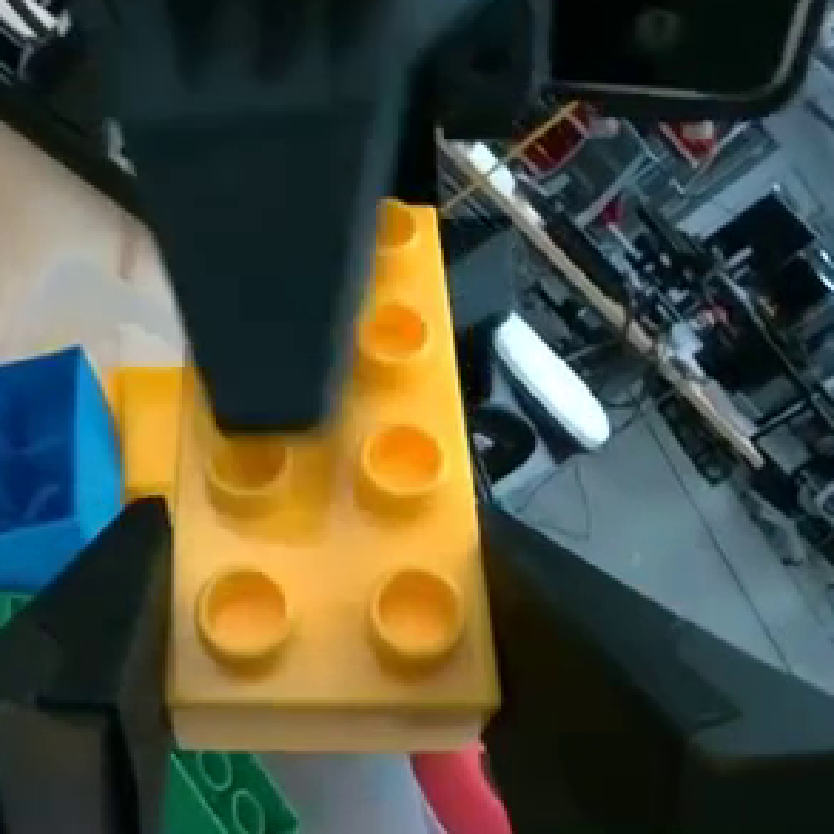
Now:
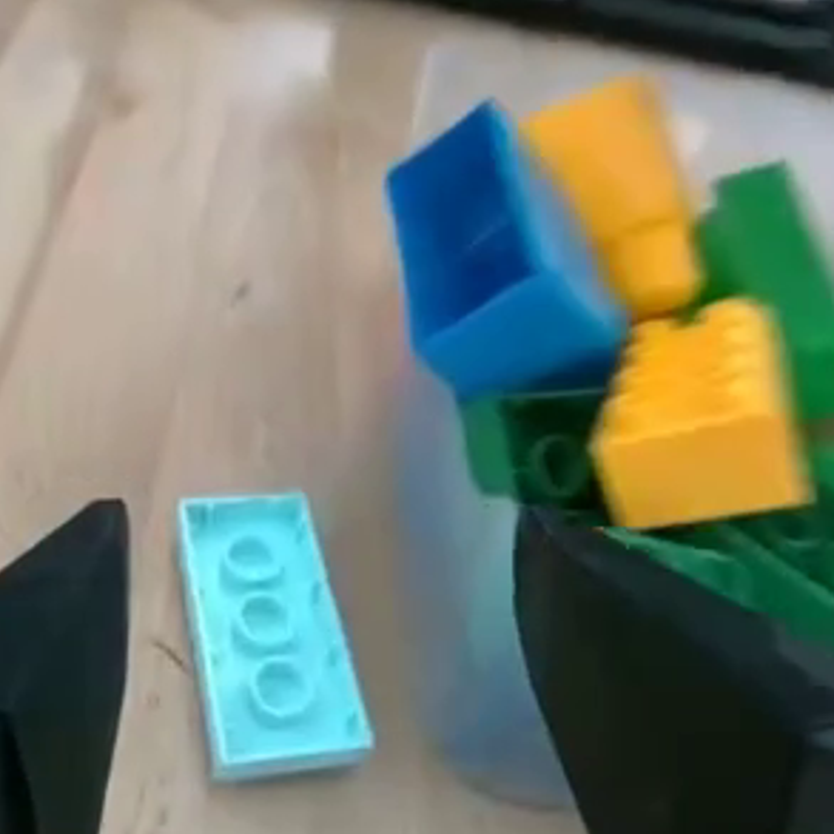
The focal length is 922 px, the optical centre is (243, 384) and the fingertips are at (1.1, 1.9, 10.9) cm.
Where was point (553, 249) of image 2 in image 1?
[91, 494]
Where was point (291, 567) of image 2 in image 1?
out of view
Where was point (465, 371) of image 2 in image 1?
out of view
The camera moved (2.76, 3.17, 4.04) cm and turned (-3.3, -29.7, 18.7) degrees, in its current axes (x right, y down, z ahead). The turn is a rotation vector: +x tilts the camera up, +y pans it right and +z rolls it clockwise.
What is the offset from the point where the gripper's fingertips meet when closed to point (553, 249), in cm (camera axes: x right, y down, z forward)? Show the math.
Match in image 1: (91, 494)
Lens distortion: small
With the camera's turn undone = (91, 494) rotated by (3.3, 29.7, -18.7) degrees = (614, 408)
Disparity in y = 408 − 249 = 159 px
Pixels from centre = 408 − 384 = 24 px
Depth = (focal length × move down − pixels from centre × move ahead) ÷ disparity = (922 × 3.17 − 24 × 4.04) ÷ 159 = (2922.74 − 96.96) ÷ 159 = 2825.78 ÷ 159 = 17.8 cm
Right of the camera = (x − centre x) × depth ÷ focal length = (553 − 243) × 17.8 ÷ 922 = 6.0 cm
Down from the camera = (y − centre y) × depth ÷ focal length = (249 − 384) × 17.8 ÷ 922 = -2.6 cm
Offset = (right, down, depth) − fingertips = (6.0, -2.6, 17.8) − (1.1, 1.9, 10.9) = (4.9, -4.5, 6.9) cm
If I closed now, would that point be between the fingertips? no
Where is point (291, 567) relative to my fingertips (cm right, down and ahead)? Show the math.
Match in image 1: out of view, so can't triangulate
Depth ≈ 21.3 cm
Right of the camera = (x − centre x) × depth ÷ focal length = (291 − 243) × 21.3 ÷ 922 = 1.1 cm
Down from the camera = (y − centre y) × depth ÷ focal length = (567 − 384) × 21.3 ÷ 922 = 4.2 cm
Offset = (right, down, depth) − fingertips = (1.1, 4.2, 21.3) − (1.1, 1.9, 10.9) = (0.0, 2.3, 10.4) cm
If I closed now, would that point be between the fingertips? no
